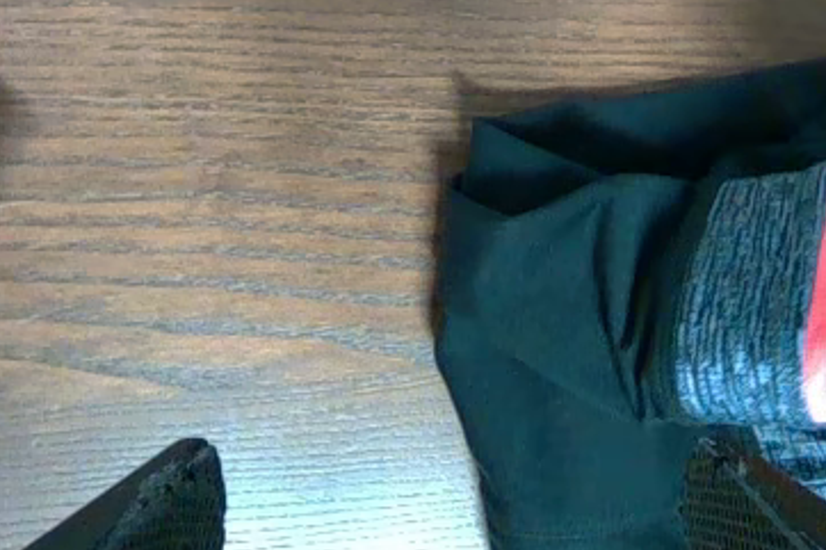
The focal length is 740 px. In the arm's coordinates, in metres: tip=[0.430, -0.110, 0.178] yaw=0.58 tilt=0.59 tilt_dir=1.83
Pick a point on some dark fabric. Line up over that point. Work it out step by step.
Dark fabric: pixel (580, 197)
Where the gripper would land: (350, 352)
Error right in the picture ≈ 0.069 m
Error up in the picture ≈ 0.055 m
Picture right, in the arm's axes = (cos(yaw), sin(yaw)) = (cos(0.58), sin(0.58)) = (0.836, 0.548)
Picture up, in the arm's axes = (-sin(yaw), cos(yaw)) = (-0.548, 0.836)
Move = error right · picture right + error up · picture up = 0.069 · (0.836, 0.548) + 0.055 · (-0.548, 0.836) = (0.028, 0.084) m
Target = tip + move = (0.430, -0.110) + (0.028, 0.084) = (0.458, -0.026) m
Distance to move = √(0.028² + 0.084²) = 0.089 m
Lined up already (within 0.02 m)? 0.089 ≥ 0.02, so no
